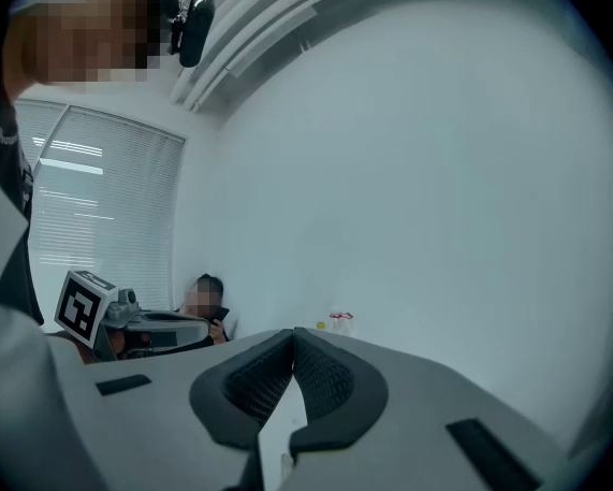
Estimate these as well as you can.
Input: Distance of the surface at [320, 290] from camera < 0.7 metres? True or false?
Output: True.
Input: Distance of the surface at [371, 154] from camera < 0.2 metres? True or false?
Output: False.
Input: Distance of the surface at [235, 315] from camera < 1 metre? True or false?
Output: True.
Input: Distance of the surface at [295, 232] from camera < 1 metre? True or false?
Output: True.
